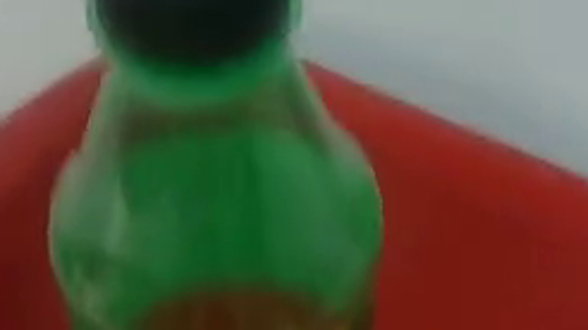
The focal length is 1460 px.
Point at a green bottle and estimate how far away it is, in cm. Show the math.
Location: (213, 204)
Opposite edges: (52, 228), (376, 254)
Size in the image = √((376 − 52)² + (254 − 228)²) = 325 px
Real size ≈ 6.0 cm
Distance = focal length × real size ÷ size in the image = 1460 × 6.0 ÷ 325 = 27.0 cm
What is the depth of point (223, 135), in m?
0.234
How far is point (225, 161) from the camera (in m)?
0.240
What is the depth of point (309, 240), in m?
0.258
